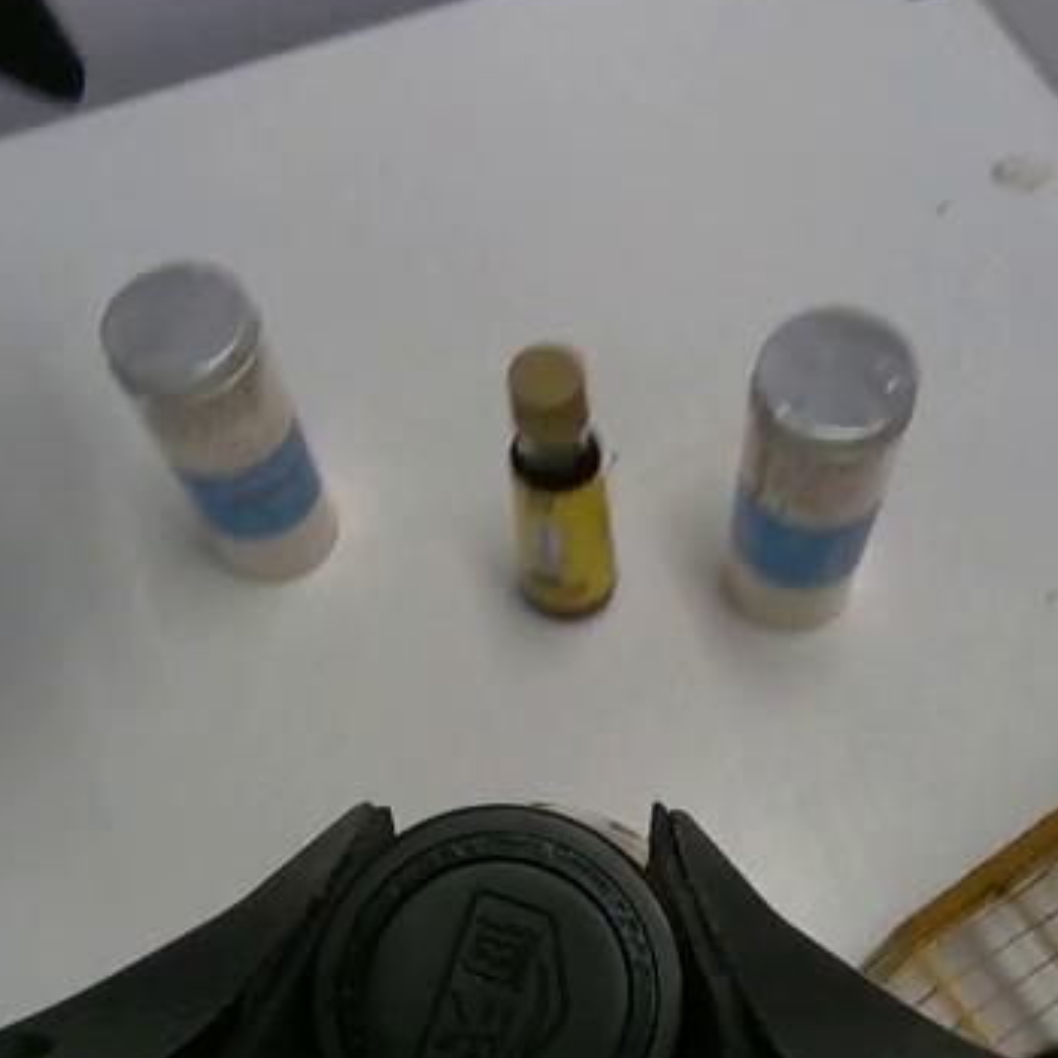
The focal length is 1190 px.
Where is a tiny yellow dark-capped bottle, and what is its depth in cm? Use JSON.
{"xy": [562, 519], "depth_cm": 47.7}
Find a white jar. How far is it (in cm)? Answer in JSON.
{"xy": [186, 344], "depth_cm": 44.3}
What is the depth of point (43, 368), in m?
0.63
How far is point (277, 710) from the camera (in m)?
0.54
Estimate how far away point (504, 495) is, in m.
0.58
